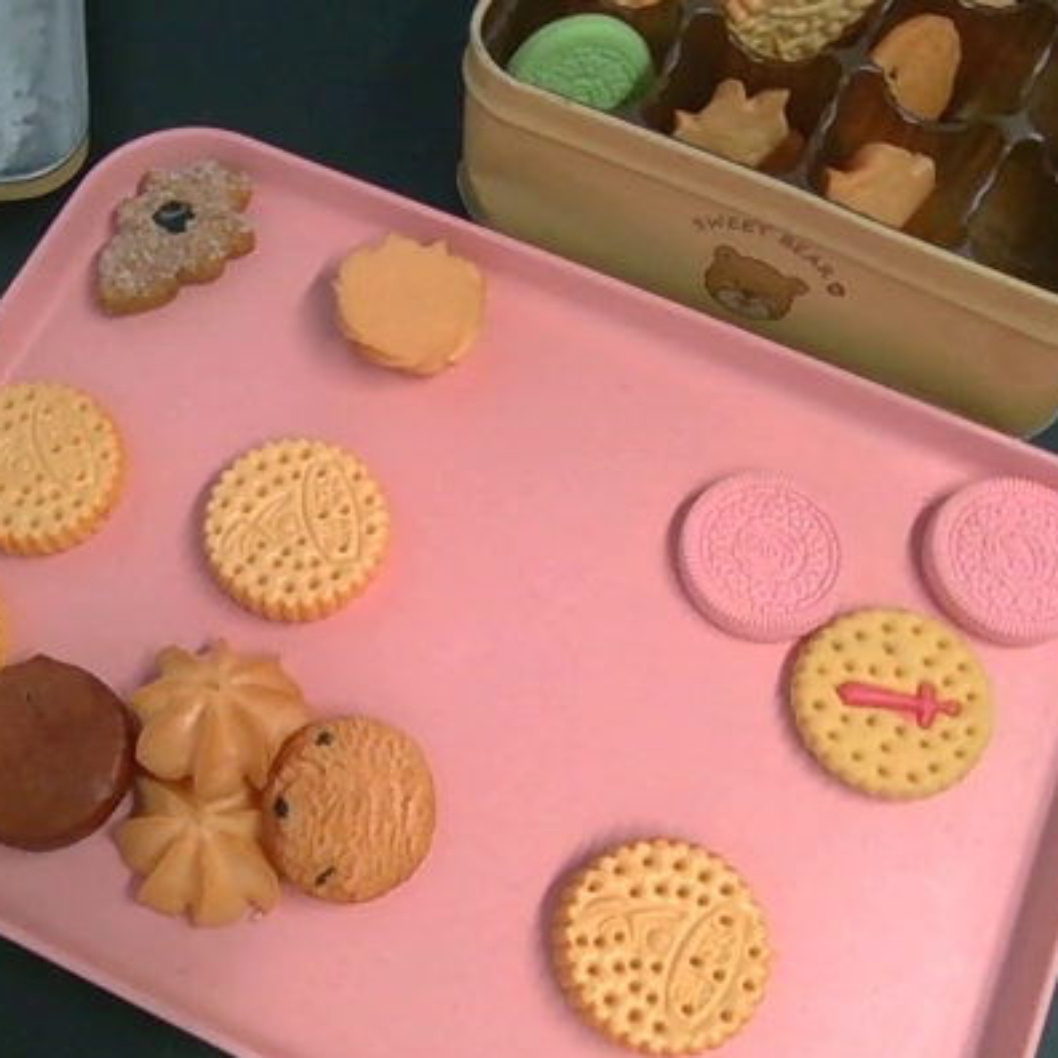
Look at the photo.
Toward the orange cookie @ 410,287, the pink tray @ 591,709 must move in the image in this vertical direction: up.
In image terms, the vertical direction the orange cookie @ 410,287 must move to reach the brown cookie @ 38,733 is down.
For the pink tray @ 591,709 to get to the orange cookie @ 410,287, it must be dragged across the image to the left.
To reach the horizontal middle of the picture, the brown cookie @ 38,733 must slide right.
